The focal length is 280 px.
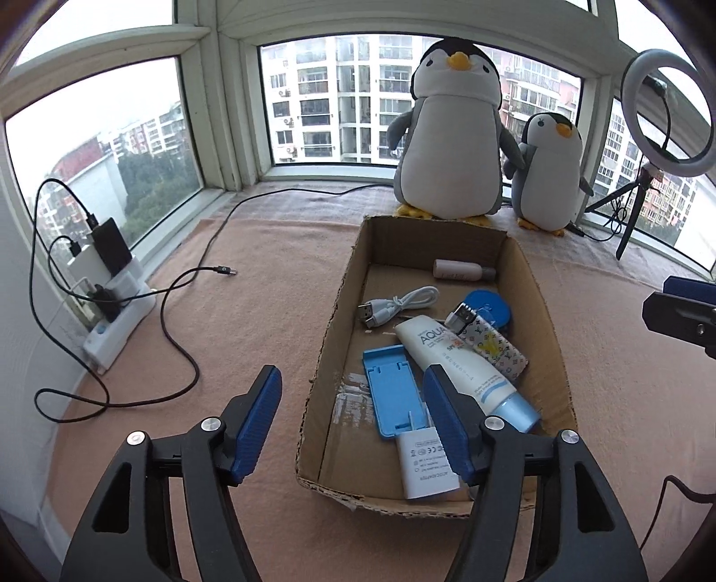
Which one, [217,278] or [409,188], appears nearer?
[217,278]

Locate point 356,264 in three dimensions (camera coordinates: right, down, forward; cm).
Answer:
(0.3, -3.1, 25.4)

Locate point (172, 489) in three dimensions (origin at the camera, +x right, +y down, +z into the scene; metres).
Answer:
(-0.145, 0.154, 0.145)

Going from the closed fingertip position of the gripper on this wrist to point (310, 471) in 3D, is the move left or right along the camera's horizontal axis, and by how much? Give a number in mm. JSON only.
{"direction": "left", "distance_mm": 25}

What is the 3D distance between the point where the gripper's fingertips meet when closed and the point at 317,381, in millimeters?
38

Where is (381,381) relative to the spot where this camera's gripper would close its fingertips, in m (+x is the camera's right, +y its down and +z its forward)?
(0.023, 0.031, 0.080)

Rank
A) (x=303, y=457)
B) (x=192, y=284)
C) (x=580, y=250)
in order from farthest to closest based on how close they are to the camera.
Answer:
(x=580, y=250) > (x=192, y=284) > (x=303, y=457)

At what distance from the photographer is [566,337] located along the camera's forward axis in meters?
0.238

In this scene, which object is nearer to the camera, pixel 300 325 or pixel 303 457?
pixel 303 457

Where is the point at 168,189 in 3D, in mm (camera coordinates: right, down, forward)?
(-339, -200, 395)

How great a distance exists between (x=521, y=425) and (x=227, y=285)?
0.327m

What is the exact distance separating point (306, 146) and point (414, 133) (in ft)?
0.867

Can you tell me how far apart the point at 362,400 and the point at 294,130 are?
53.6 centimetres

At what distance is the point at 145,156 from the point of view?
0.321 meters

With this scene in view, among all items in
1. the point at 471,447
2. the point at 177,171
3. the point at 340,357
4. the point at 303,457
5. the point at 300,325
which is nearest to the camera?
the point at 471,447

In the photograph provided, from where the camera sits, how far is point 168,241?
1.250ft

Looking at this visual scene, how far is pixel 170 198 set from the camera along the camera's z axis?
0.406 m

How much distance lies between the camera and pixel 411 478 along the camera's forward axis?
14.1 cm

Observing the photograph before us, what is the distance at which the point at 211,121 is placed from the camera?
15.79 inches

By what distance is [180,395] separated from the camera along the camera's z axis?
0.208m

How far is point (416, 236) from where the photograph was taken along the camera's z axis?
29.0 centimetres

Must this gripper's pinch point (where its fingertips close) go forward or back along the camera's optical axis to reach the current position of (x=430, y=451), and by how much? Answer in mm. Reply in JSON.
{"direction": "forward", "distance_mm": 20}

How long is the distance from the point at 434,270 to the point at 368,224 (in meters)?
0.087

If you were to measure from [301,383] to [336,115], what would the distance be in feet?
1.662

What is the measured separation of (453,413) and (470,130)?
0.380m

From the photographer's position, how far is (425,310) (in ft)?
0.871
